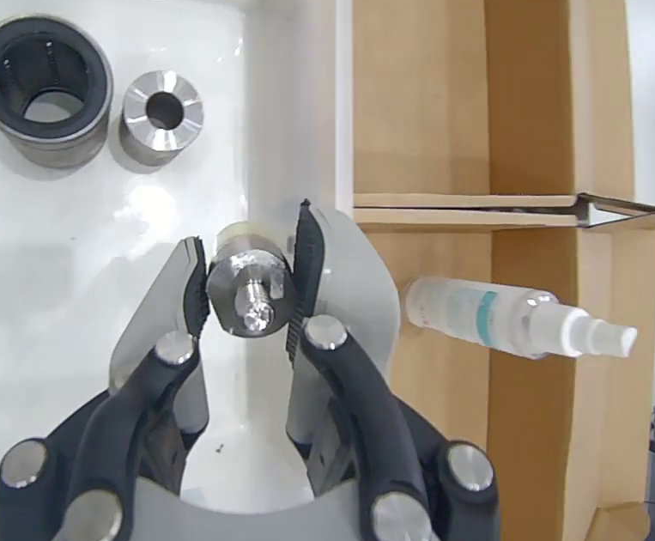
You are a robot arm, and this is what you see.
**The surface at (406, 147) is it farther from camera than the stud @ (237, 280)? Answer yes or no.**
yes

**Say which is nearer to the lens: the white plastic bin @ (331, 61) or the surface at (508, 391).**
the white plastic bin @ (331, 61)

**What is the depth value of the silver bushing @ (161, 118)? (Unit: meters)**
approximately 0.192 m

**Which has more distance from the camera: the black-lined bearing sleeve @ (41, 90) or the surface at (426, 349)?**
the surface at (426, 349)

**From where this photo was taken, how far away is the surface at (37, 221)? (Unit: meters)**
approximately 0.199 m

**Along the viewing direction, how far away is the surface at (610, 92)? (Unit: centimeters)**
approximately 47.7 cm

